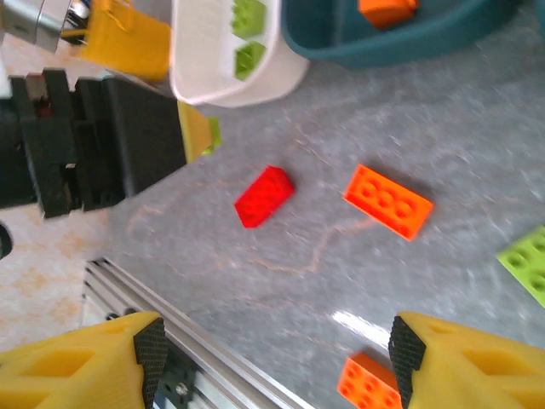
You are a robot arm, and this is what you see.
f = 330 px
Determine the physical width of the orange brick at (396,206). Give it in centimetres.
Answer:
3.0 centimetres
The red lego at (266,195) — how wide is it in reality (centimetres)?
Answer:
3.5 centimetres
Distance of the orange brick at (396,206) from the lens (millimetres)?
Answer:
248 millimetres
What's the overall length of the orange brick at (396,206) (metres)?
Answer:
0.065 metres
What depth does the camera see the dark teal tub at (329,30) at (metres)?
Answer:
0.290 metres
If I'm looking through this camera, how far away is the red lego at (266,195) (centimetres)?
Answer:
32.6 centimetres
